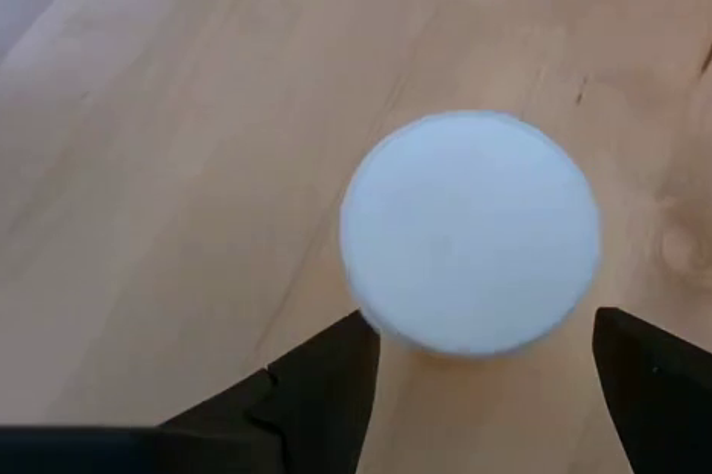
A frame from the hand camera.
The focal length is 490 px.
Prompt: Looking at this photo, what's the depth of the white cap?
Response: 8.4cm.

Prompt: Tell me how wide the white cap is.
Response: 4.5cm.

